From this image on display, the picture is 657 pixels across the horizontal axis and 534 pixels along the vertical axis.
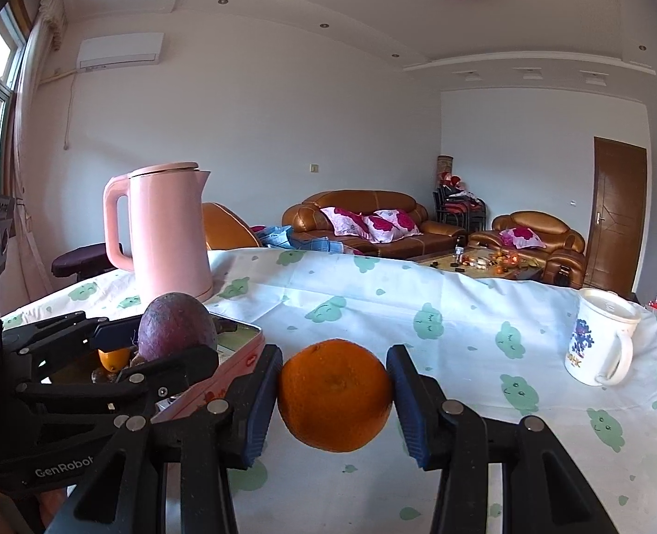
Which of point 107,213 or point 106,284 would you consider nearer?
point 107,213

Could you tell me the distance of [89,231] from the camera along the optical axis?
175.6cm

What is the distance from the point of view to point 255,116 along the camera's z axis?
2443 mm

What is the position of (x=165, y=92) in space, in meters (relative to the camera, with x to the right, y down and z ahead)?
(-1.442, -1.558, 1.861)

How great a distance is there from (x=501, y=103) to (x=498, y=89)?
10.41 inches

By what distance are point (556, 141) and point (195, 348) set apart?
452.1 cm

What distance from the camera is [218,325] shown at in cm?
30.2

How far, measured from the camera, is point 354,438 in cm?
9.0

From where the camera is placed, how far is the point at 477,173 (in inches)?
151.26

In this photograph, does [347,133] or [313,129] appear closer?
[313,129]

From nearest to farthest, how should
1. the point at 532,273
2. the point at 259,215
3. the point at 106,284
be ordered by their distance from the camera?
the point at 106,284
the point at 532,273
the point at 259,215

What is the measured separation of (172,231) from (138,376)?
1.141 feet

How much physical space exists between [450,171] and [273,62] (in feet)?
10.52

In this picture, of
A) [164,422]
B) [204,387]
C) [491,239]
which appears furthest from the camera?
[491,239]

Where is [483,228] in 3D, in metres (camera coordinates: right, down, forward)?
(2.348, -0.602, 3.867)

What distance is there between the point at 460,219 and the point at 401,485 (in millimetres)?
4073

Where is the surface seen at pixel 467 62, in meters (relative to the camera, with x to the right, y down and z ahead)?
(1.835, -2.763, 2.742)

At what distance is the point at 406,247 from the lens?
2.66 m

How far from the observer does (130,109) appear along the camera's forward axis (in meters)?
1.72

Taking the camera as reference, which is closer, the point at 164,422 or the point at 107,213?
the point at 164,422

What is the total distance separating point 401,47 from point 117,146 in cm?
340.9

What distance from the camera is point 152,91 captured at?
1791mm

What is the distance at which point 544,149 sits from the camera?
2899mm
